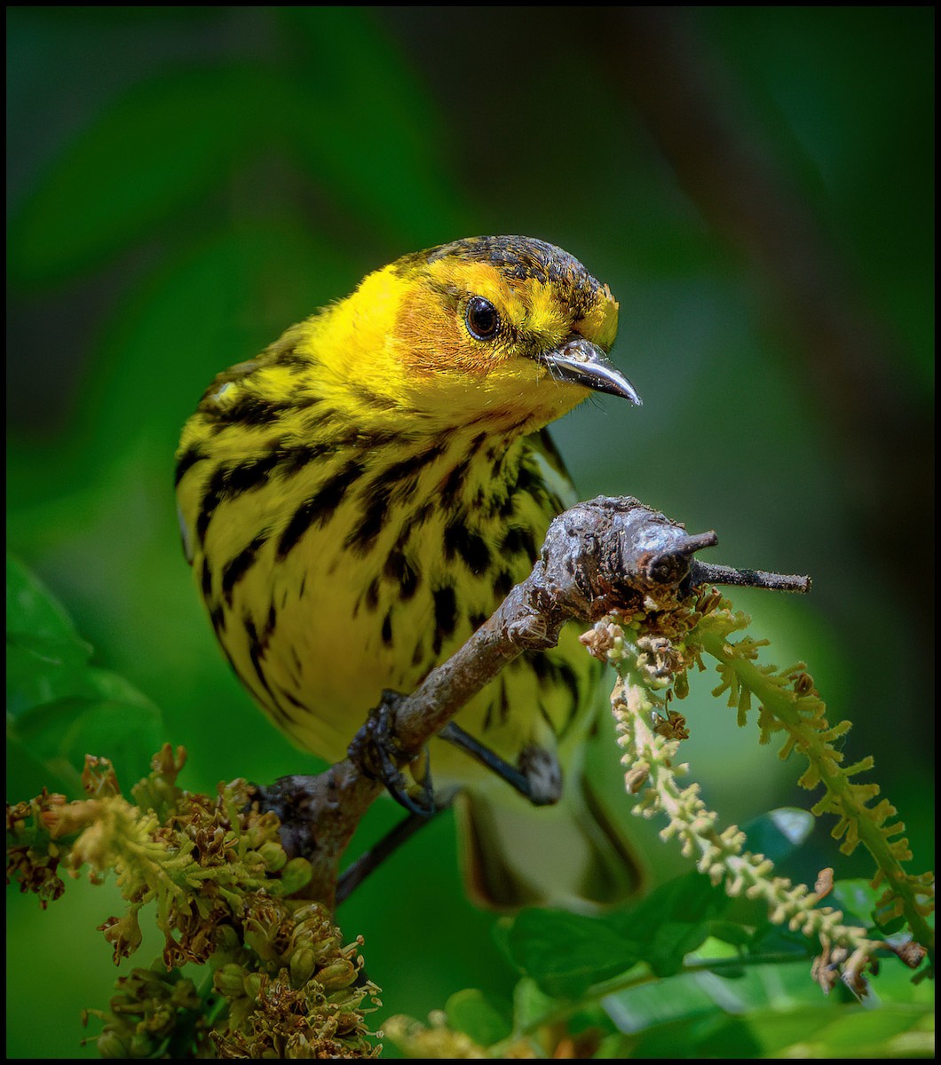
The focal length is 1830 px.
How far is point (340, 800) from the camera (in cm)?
25.1
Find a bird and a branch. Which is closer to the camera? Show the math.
Bird: pixel (415, 533), depth ≈ 28.8 cm
Branch: pixel (527, 619), depth ≈ 21.1 cm
Depths: 21.1 < 28.8
Closer: branch
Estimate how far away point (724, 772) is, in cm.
35.0
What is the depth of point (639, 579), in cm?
19.5
